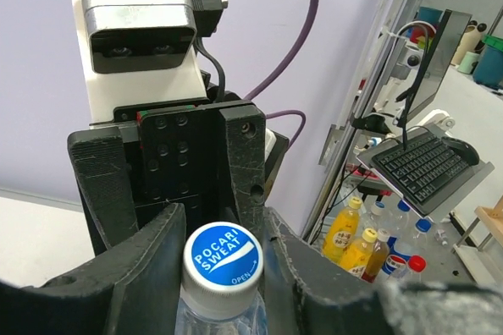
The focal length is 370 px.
Please work out how wide the bottle cap located at x=221, y=250 is. Use a full sentence.
To fit around the bottle cap located at x=221, y=250, the fingers should spread 27 mm.
